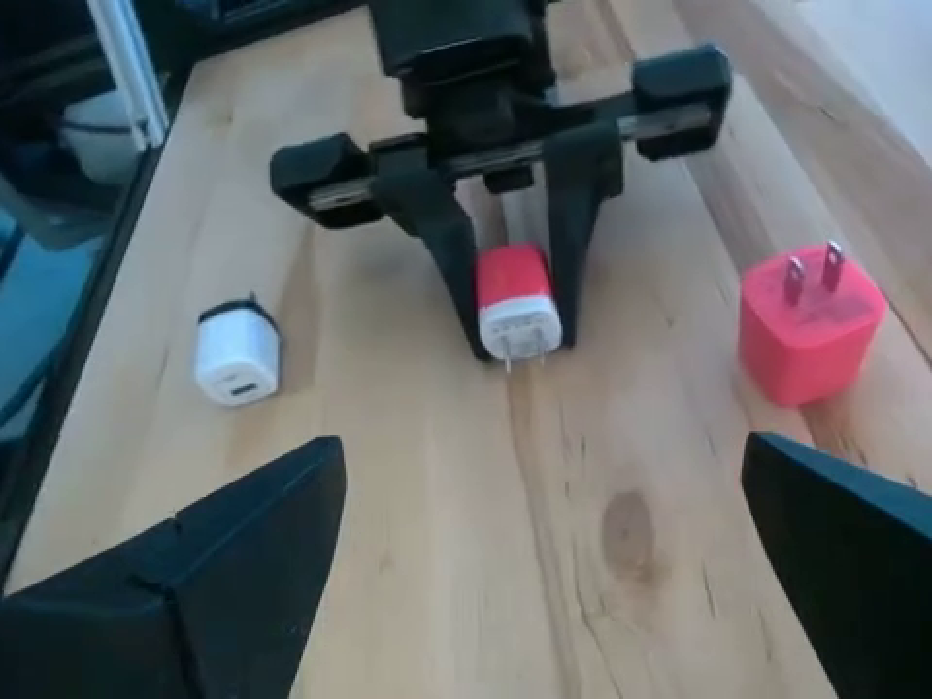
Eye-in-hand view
- Is the red adapter near [810, 319] positioned to the left or right of the gripper in this frame? Use a full sentence.
- To reach the red adapter near [810, 319], the hand has to go right.
- What's the forward offset of the red adapter near [810, 319] from the fingertips along the tool axis? Use a full sentence.
- The gripper's remaining advance to be level with the red adapter near [810, 319] is 8.3 centimetres.
- Side of the white adapter near [237, 329] with respect to the end effector: left or right? Use a full sentence.
- The lateral correction needed for the white adapter near [237, 329] is to the left.
- How much reach is still needed along the approach axis to get level with the white adapter near [237, 329]? Use a full sentence.
- Along the gripper's pointing direction, the white adapter near [237, 329] lies ahead of the fingertips by 15.5 centimetres.
